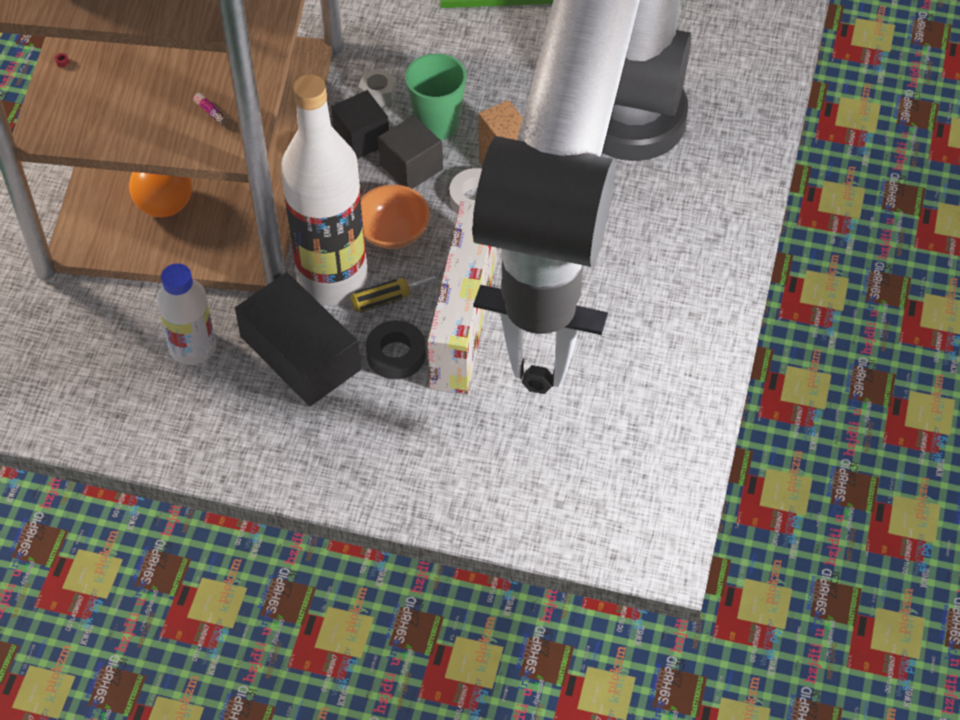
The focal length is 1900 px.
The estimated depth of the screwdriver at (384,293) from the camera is 1.99 meters.
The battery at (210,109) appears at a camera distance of 1.89 meters.
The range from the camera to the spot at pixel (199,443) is 1.92 meters.
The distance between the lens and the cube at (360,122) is 2.09 meters.
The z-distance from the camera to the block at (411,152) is 2.06 meters.
